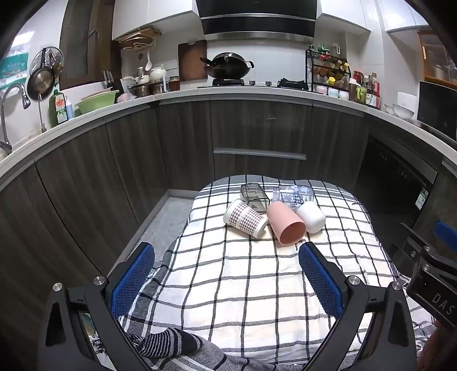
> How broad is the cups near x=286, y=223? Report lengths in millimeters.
68 millimeters
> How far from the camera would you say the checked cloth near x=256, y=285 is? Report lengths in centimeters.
31.2 centimeters
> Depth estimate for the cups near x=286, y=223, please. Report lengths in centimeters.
37.2 centimeters
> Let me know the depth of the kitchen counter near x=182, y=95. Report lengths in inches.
35.7 inches
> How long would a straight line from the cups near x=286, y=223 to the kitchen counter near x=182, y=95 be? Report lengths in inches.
36.6 inches
